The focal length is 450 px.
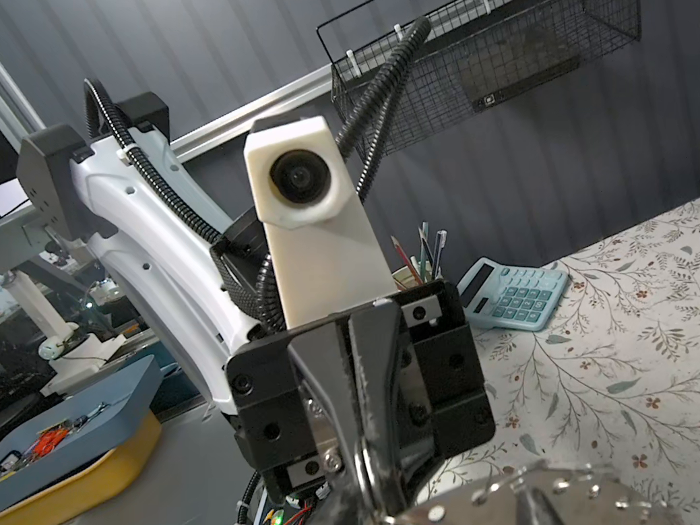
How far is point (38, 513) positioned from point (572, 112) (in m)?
0.96

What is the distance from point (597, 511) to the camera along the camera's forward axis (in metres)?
0.10

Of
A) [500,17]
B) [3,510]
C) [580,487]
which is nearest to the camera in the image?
[580,487]

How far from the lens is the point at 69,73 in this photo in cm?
70.2

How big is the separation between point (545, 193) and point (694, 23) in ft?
1.06

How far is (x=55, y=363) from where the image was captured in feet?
4.29

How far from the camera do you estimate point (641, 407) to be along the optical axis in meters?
0.39

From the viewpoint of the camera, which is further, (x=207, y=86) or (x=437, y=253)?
(x=207, y=86)

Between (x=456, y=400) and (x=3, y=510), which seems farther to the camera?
(x=3, y=510)

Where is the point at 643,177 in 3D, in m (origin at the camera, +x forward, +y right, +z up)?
(0.675, 0.490, 0.134)

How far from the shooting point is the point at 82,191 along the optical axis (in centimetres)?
37.8

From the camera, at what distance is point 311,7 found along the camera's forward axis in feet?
2.09

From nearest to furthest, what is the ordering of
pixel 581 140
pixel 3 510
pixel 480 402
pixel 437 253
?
pixel 480 402
pixel 437 253
pixel 581 140
pixel 3 510

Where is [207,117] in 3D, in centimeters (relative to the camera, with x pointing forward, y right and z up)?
(70.7, -19.7, 19.8)

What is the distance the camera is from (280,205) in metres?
0.17

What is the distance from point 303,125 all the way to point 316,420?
0.339 feet

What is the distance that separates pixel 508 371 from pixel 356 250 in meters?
0.41

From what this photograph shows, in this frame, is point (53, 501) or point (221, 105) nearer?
point (221, 105)

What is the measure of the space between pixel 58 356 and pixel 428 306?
1.35 meters

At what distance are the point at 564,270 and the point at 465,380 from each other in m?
0.52

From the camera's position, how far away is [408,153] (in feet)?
2.27

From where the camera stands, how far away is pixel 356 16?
0.63 m

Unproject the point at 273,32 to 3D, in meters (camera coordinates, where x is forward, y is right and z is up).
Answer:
(0.654, -0.099, 0.299)
